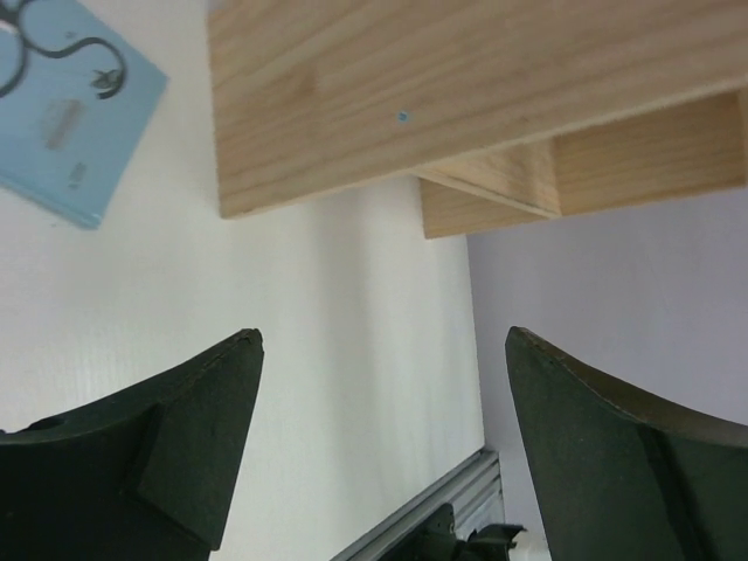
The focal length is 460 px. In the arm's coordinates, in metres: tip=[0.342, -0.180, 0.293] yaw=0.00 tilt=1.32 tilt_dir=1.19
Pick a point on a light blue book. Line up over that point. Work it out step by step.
Light blue book: at (78, 90)
Where the gripper would land: (53, 366)
Gap right in the picture ≈ -0.021 m (measured parallel to the ground, though from here the point appears right of the landing spot)
Gap up in the picture ≈ 0.198 m
Picture right, in the arm's axes = (cos(yaw), sin(yaw)) = (cos(0.00), sin(0.00)) = (1.000, 0.000)
Picture up, in the arm's axes = (-sin(yaw), cos(yaw)) = (0.000, 1.000)
Move = gap right × picture right + gap up × picture up = -0.021 × (1.000, 0.000) + 0.198 × (0.000, 1.000) = (-0.021, 0.198) m
New position = tip + move = (0.342, -0.180) + (-0.021, 0.198) = (0.321, 0.018) m
Length of the move = √((-0.021)² + 0.198²) = 0.199 m
Lined up already (within 0.02 m)? 0.199 ≥ 0.02, so no
